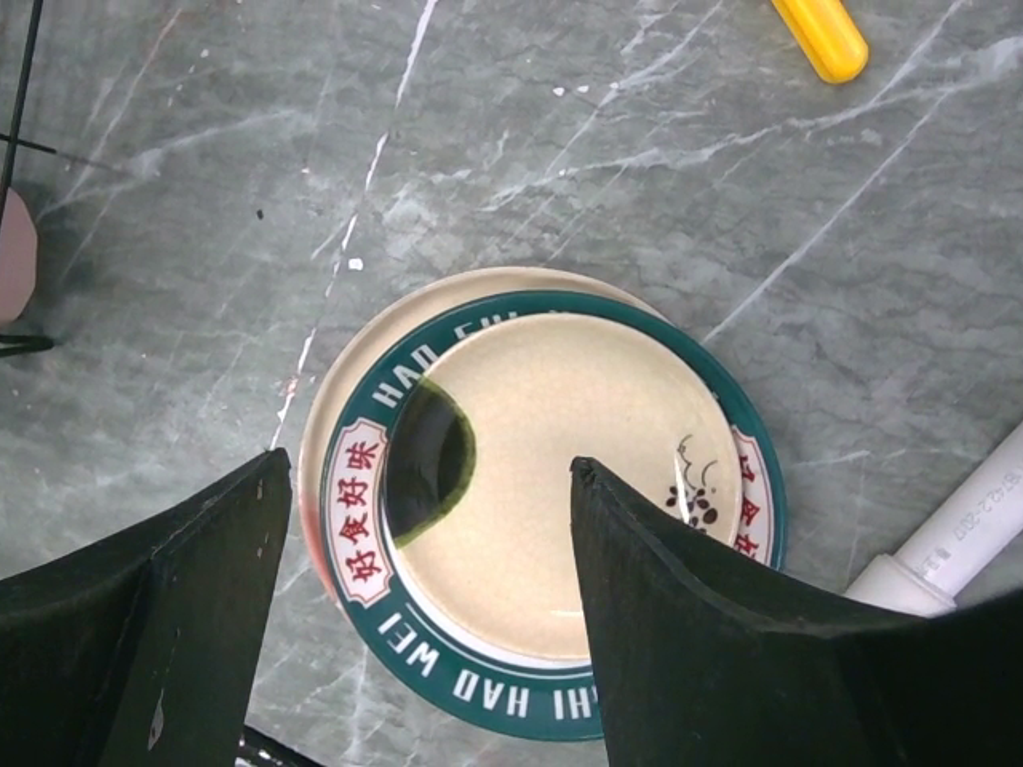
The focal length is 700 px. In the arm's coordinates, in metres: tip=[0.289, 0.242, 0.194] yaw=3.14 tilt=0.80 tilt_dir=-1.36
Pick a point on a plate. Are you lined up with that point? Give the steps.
Plate: at (517, 687)
Going straight down, the gripper lands at: (519, 390)
Gap right in the picture: about 0.000 m
Gap up in the picture: about -0.138 m
Picture right, in the arm's axes = (cos(yaw), sin(yaw)) = (cos(3.14), sin(3.14)) = (-1.000, 0.002)
Picture up, in the arm's axes = (-sin(yaw), cos(yaw)) = (-0.002, -1.000)
Move = gap right * picture right + gap up * picture up = 0.000 * (-1.000, 0.002) + (-0.138) * (-0.002, -1.000) = (0.000, 0.138) m
Target = tip + move = (0.289, 0.242) + (0.000, 0.138) = (0.289, 0.380) m
Length of the move = sqrt(0.000^2 + 0.138^2) = 0.138 m
Lined up (within 0.02 m)? 0.138 >= 0.02, so no
